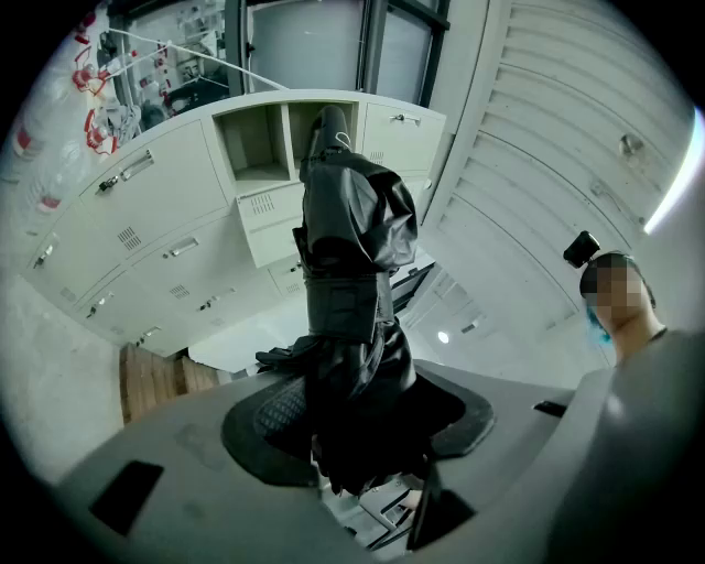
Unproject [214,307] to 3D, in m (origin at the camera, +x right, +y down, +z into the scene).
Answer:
(-0.640, 0.123, 0.626)

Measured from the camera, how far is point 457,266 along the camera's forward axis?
1852mm

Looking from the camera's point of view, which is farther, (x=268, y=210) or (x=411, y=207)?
(x=268, y=210)

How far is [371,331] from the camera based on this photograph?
0.09 m

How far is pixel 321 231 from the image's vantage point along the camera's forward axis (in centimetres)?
9.0

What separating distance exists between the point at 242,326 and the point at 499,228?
226.3 centimetres

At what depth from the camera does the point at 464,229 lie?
1.64 metres

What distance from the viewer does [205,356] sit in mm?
795

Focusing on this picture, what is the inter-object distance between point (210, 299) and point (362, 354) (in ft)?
2.62

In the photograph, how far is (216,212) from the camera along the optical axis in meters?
0.40

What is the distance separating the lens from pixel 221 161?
1.023 ft

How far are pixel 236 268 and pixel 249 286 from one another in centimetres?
12.9

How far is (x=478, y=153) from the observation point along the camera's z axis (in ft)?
3.73

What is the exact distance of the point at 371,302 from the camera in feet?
0.30

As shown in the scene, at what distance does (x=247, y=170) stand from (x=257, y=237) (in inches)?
19.46

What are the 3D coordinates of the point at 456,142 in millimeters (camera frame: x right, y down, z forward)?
(983, -1331, 1164)

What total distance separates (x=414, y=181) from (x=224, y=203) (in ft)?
2.75

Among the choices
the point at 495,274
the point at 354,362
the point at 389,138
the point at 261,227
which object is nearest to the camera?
the point at 354,362

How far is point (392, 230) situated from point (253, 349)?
1358mm

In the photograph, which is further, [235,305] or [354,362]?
[235,305]

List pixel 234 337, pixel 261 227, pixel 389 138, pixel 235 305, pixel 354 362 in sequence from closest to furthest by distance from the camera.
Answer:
pixel 354 362, pixel 261 227, pixel 389 138, pixel 235 305, pixel 234 337

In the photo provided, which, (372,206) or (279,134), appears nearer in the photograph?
(372,206)

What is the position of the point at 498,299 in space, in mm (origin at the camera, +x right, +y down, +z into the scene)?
(1593, 198, 1490)
